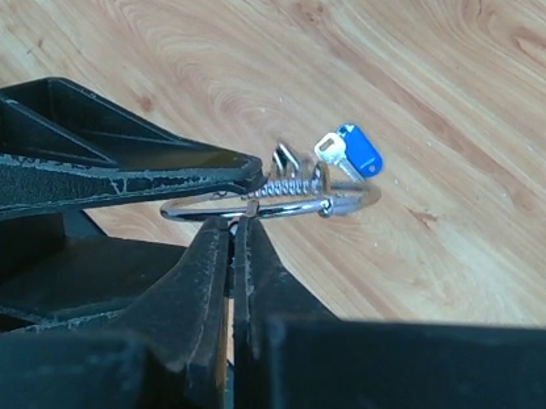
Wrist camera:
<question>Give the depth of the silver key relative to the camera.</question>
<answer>479 millimetres</answer>
